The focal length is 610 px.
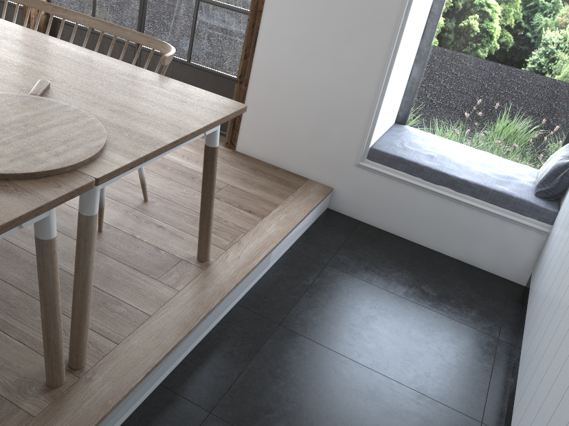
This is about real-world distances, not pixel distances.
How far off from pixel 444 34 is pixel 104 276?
8.15ft

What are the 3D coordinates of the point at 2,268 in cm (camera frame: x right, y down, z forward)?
(-113, 22, 239)

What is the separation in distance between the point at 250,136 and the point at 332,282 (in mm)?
1191

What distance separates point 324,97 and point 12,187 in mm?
2273

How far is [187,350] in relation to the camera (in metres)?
2.40

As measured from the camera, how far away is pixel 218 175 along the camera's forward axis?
139 inches

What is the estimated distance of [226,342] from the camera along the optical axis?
253 centimetres

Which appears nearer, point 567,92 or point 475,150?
point 567,92

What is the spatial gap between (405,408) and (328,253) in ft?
3.42

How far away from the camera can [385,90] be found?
335 centimetres

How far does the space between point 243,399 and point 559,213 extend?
6.28 ft

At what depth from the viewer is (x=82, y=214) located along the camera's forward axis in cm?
181

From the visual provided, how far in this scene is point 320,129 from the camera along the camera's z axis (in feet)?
11.8

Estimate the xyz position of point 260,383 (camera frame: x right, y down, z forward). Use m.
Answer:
(-0.09, 0.65, 2.37)

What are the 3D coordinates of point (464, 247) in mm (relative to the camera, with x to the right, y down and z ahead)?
(1009, 189, 3507)

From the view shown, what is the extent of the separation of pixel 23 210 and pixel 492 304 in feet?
8.19

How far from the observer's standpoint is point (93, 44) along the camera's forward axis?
4202mm

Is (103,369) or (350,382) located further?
(350,382)

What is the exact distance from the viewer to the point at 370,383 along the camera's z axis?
251cm

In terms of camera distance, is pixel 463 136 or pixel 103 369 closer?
pixel 103 369

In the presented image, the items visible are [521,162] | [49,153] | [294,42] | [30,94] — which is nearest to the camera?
[49,153]

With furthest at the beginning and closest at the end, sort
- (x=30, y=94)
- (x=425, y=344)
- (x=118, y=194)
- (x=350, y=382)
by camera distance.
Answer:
(x=118, y=194) → (x=425, y=344) → (x=350, y=382) → (x=30, y=94)

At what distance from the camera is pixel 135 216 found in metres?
2.94
